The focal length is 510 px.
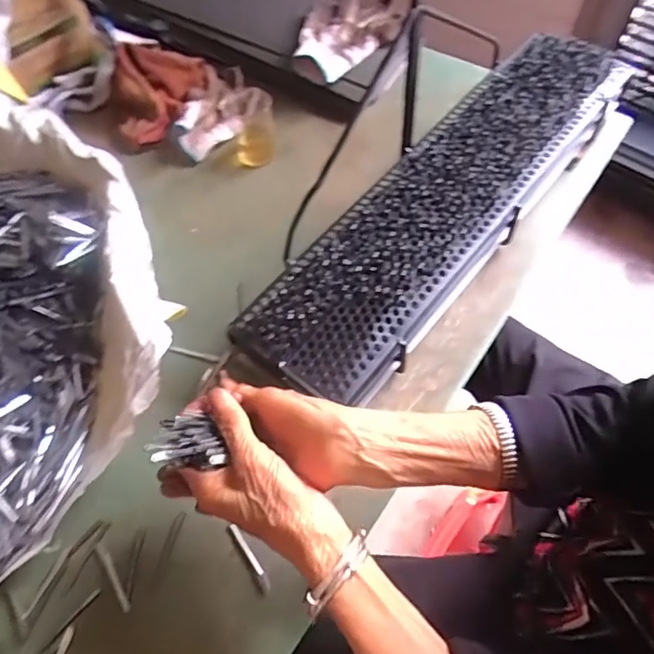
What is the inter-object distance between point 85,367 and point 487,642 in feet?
1.542

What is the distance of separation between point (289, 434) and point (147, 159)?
1.662ft

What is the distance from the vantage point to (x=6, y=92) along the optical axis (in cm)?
67.4

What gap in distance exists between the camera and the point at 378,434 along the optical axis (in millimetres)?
364

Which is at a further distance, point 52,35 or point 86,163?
point 52,35

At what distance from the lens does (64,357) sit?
0.530 metres

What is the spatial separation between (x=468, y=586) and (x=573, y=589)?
14.4 centimetres

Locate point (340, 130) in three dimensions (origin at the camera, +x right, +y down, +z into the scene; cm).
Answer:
(2.0, -28.7, 74.2)

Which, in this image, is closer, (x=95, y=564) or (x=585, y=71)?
(x=95, y=564)

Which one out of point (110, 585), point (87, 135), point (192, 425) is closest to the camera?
point (192, 425)

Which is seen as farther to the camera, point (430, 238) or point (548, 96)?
point (548, 96)

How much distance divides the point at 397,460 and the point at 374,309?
0.169 meters

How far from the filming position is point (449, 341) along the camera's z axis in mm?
554

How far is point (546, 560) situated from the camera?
424 mm

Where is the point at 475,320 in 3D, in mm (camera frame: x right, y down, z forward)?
(166, -7, 567)

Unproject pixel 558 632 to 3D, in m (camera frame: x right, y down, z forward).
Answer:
(0.174, 0.229, 0.381)

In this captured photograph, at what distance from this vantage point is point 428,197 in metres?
0.543

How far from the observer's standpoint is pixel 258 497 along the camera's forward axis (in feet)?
1.101

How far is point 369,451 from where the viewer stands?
1.174ft

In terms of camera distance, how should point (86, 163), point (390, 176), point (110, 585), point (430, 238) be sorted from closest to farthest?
point (110, 585), point (430, 238), point (390, 176), point (86, 163)

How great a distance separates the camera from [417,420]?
38.0cm

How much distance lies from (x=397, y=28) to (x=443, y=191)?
347 millimetres
